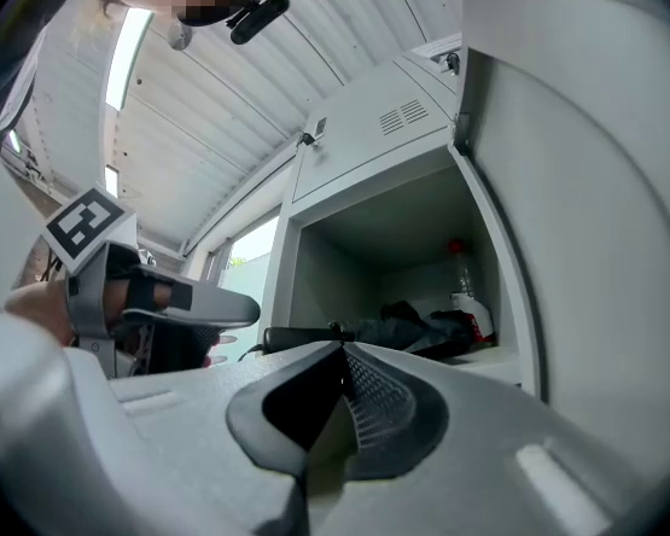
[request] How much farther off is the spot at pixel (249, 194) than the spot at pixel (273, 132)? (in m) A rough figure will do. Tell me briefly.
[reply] 0.5 metres behind.
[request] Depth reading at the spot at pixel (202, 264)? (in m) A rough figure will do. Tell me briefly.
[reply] Roughly 3.1 metres from the viewpoint.
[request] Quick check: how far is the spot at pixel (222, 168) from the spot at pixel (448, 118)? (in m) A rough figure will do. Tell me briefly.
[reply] That's roughly 2.4 metres.
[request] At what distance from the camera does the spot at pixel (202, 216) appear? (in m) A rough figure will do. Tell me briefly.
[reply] It's 2.6 metres away.
